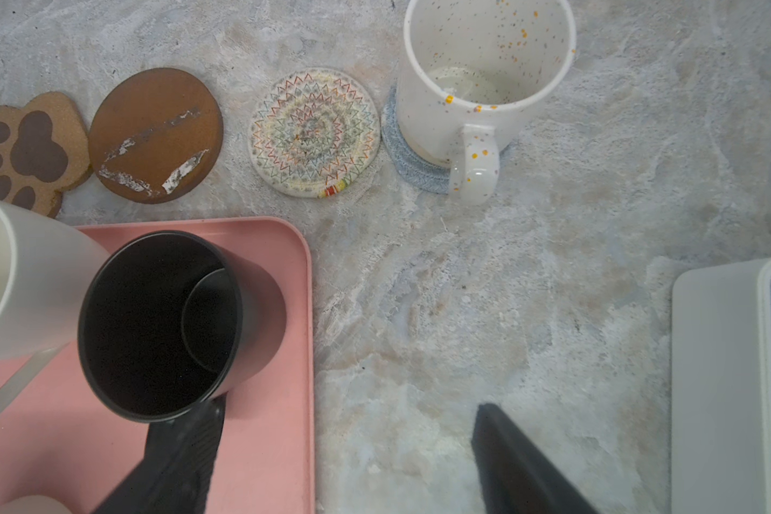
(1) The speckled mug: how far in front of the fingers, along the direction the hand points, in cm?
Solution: ~20.5 centimeters
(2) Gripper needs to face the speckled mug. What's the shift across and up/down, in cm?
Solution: right by 8.9 centimeters; up by 9.1 centimeters
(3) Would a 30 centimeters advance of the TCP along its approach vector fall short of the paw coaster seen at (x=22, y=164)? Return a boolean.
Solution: false
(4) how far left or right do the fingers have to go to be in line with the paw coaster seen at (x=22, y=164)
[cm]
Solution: left by 28.0 centimeters
